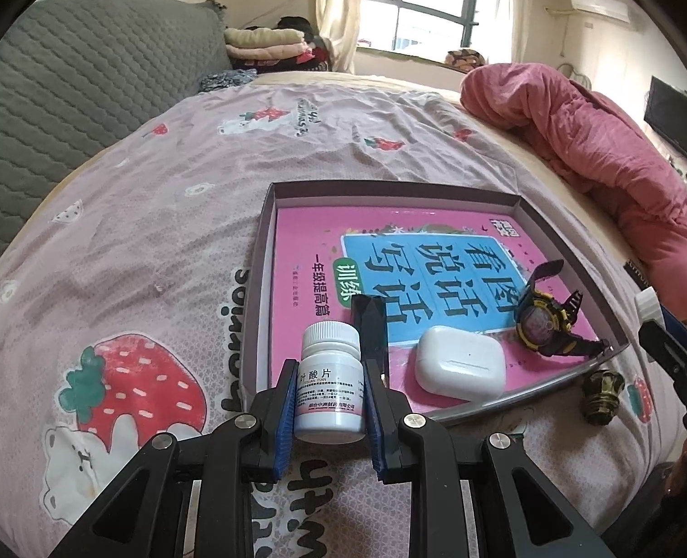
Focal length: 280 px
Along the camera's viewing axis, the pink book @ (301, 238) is 24.1 centimeters out.
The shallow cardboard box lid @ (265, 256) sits 20.4 centimeters from the camera.
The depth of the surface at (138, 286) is 18.6 centimeters.
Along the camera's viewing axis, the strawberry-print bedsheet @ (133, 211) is 25.0 centimeters out.
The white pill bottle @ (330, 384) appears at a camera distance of 9.3 centimeters.
